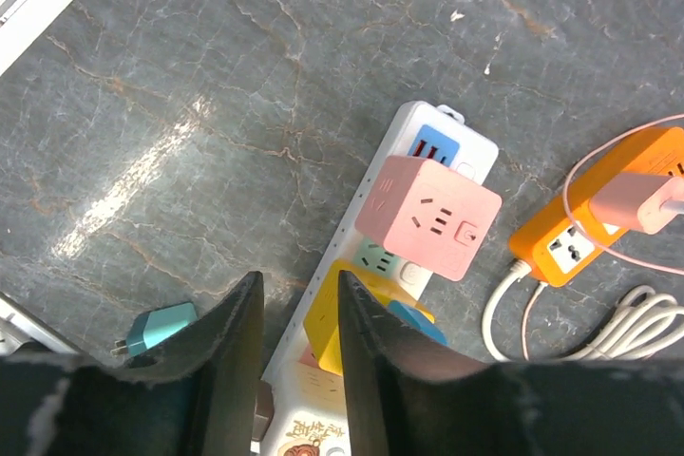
Which vertical edge of the frame is not the closest one to the plug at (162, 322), left or right?
right
In the camera's view, should the gripper head left or right to get from the yellow adapter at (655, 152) to the white power strip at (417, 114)?
left
A point further along the ray from the white power strip past the yellow adapter lies on which side of the yellow adapter, right or left?
right
Is the horizontal gap from the plug to the left edge bigger than half the image width?
no
Suppose the gripper picks items starting from the bottom of the frame and working up. Which of the plug or the white power strip does it pick first?
the plug
